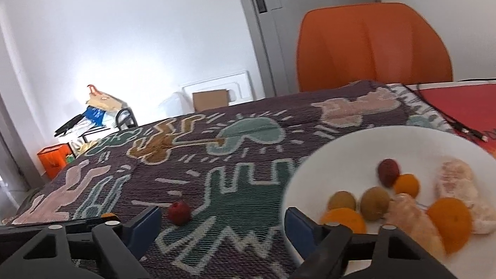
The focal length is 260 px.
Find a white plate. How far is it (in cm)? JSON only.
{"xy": [346, 163], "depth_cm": 23.0}
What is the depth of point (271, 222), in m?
0.226
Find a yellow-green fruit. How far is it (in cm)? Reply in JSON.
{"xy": [375, 200], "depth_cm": 17.9}
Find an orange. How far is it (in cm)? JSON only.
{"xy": [344, 216], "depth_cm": 16.5}
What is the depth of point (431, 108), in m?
0.289
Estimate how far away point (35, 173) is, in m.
2.329
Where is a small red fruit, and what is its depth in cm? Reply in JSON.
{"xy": [179, 212], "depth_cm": 25.4}
